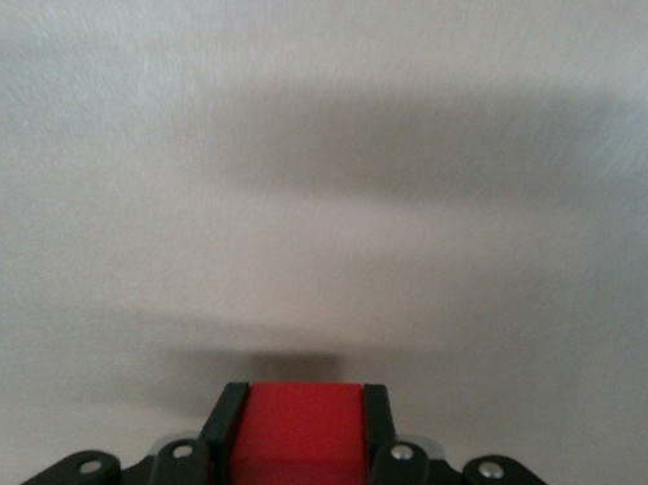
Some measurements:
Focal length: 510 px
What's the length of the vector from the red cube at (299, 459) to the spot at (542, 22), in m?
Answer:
0.136 meters
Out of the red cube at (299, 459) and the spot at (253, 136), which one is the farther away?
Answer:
the spot at (253, 136)
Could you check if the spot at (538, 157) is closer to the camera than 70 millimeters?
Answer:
nope
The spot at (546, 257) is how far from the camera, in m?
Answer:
0.160 meters
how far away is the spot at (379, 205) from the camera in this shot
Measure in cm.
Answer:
15.7 centimeters
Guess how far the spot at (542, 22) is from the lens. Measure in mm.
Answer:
141 millimeters
